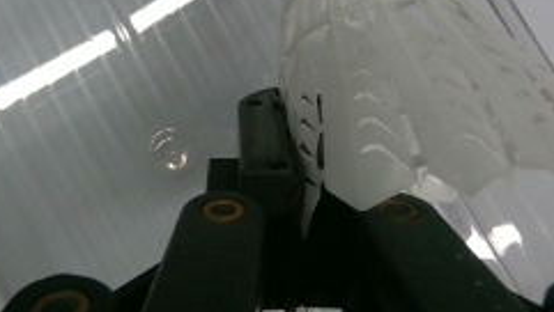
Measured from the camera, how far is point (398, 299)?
0.06 m

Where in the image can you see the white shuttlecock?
(391, 69)

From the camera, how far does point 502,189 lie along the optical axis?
0.572ft

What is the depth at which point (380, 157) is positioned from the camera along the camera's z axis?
0.08m

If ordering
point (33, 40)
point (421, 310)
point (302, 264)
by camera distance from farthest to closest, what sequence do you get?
point (33, 40) → point (302, 264) → point (421, 310)

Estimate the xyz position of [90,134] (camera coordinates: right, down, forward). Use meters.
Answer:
(-0.063, -0.007, 0.163)

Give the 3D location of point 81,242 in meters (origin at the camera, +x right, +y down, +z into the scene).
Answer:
(-0.065, 0.029, 0.163)

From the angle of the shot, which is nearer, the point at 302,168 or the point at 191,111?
the point at 302,168

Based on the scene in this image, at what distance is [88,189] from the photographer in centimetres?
16.3

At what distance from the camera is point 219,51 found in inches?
6.57

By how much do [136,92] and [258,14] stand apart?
0.163 ft

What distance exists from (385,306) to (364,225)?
12 mm

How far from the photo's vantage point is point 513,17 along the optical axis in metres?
0.17

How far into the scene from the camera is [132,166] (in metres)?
0.16

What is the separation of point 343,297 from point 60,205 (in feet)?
0.37

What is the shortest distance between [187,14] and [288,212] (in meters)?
0.10

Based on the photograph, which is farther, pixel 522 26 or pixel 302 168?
pixel 522 26

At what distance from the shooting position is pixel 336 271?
86mm
